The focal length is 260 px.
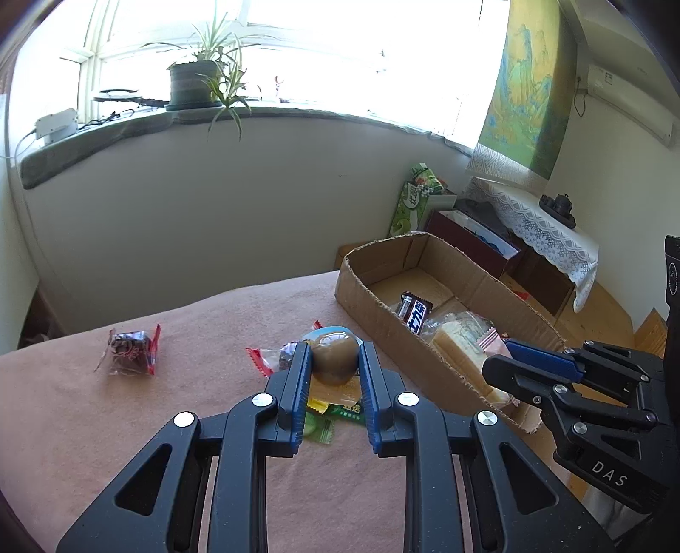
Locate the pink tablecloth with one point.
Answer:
[106, 426]

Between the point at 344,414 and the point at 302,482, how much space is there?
0.226ft

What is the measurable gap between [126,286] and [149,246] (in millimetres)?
142

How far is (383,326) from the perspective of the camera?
239mm

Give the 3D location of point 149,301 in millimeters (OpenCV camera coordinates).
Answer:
(-529, 55, 607)

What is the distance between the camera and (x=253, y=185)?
1.945 feet

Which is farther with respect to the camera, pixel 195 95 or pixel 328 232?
pixel 328 232

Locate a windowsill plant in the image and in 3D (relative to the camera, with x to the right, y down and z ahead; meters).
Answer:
(200,81), at (-0.284, -0.422, 0.372)

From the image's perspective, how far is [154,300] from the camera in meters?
0.616

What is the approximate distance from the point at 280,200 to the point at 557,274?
54.54 inches

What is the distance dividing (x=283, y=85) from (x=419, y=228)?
0.997 m

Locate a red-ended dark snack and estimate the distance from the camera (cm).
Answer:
[130,353], 17.3 cm

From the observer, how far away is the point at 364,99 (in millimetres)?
1303

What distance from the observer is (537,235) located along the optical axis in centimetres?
82.9

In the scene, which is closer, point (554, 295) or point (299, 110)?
point (299, 110)

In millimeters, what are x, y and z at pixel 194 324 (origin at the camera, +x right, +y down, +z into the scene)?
(-148, 44, 246)

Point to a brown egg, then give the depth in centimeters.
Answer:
(334, 356), 11.5 centimeters

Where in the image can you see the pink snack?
(489, 343)

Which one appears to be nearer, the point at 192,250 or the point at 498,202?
the point at 192,250

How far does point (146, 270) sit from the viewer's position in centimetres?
55.1

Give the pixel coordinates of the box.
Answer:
(366, 294)

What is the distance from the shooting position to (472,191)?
105.0cm

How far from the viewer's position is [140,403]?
0.165 metres
